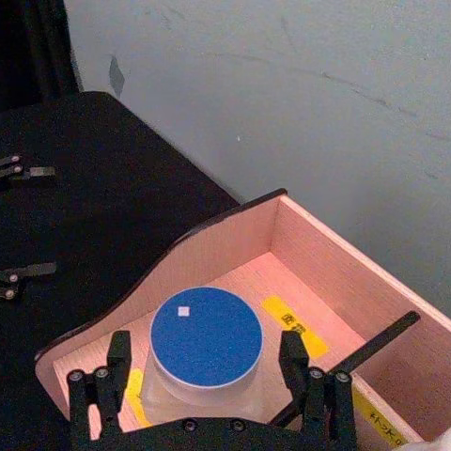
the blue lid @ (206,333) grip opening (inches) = 2.0
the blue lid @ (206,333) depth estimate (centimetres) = 16.8
